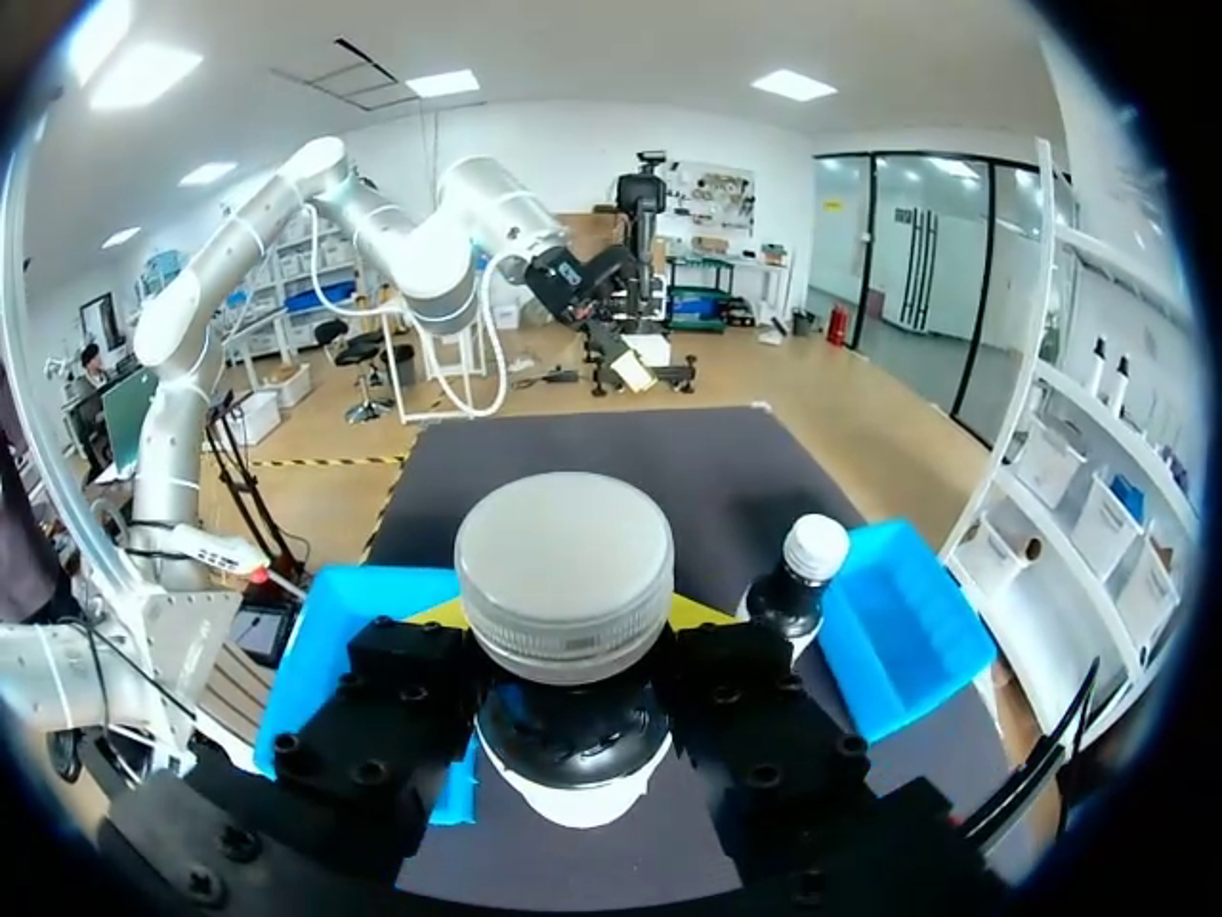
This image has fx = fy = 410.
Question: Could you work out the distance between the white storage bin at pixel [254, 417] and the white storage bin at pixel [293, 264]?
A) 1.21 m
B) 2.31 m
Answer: B

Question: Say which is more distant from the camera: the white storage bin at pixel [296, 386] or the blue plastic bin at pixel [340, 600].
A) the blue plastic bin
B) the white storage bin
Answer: B

